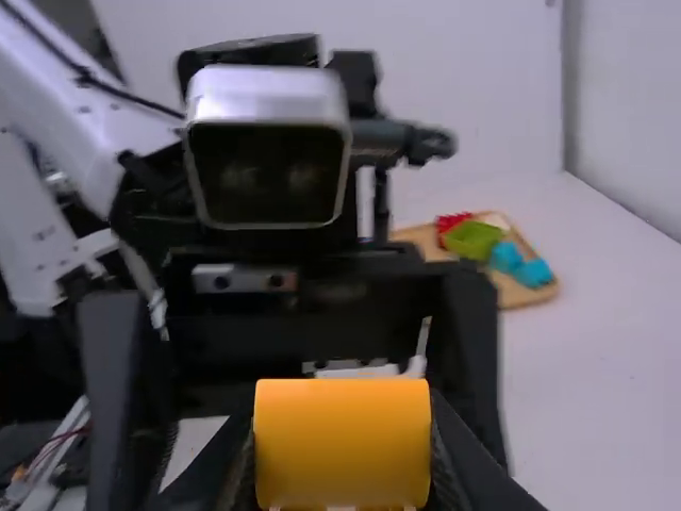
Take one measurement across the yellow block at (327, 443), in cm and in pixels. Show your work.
Actual size ≈ 2.9 cm
Endpoints: (256, 444), (429, 442)
Size in the image = √((429 − 256)² + (444 − 442)²) = 173 px
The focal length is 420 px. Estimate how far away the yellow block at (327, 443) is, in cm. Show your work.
Distance from the camera = focal length × actual size ÷ size in the image = 420 × 2.9 ÷ 173 = 7.0 cm
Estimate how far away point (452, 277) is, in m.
0.145
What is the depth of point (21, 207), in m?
0.341
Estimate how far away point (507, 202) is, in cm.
77.6
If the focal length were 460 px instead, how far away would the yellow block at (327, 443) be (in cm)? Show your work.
Distance from the camera = focal length × actual size ÷ size in the image = 460 × 2.9 ÷ 173 = 7.7 cm
